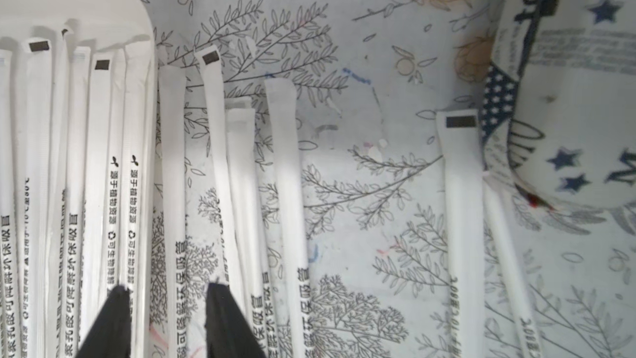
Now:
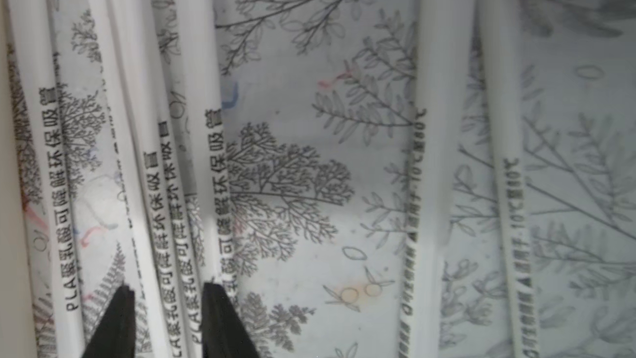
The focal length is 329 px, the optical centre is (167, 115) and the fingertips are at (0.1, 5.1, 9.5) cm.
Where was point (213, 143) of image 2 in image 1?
[303, 292]
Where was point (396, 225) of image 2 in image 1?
out of view
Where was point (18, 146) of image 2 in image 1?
[150, 279]
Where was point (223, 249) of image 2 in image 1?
out of view
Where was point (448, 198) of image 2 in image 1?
[482, 344]
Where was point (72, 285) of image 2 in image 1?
out of view
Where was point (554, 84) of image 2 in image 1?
[549, 264]
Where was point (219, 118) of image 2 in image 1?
[307, 274]
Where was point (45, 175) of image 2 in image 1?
[173, 305]
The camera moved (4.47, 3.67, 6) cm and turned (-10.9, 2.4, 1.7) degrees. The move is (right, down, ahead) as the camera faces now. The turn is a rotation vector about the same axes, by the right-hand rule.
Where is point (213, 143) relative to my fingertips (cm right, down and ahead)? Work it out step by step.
Same point in image 1: (303, 292)
Lens distortion: small, but non-square pixels can throw off triangulation
Depth by eye ≈ 11.2 cm
Right of the camera = (x − centre x) × depth ÷ focal length = (213 − 167) × 11.2 ÷ 329 = 1.6 cm
Down from the camera = (y − centre y) × depth ÷ focal length = (143 − 115) × 11.2 ÷ 329 = 1.0 cm
Offset = (right, down, depth) − fingertips = (1.6, 1.0, 11.2) − (0.1, 5.1, 9.5) = (1.5, -4.1, 1.7) cm
Between the fingers? no
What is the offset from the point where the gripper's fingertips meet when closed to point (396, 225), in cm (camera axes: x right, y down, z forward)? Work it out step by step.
Same point in image 1: out of view, so can't triangulate
Depth by eye ≈ 12.0 cm
Right of the camera ≈ 8.4 cm
Down from the camera ≈ 3.7 cm
Offset = (right, down, depth) − fingertips = (8.4, 3.7, 12.0) − (0.1, 5.1, 9.5) = (8.3, -1.4, 2.5) cm
Between the fingers? no
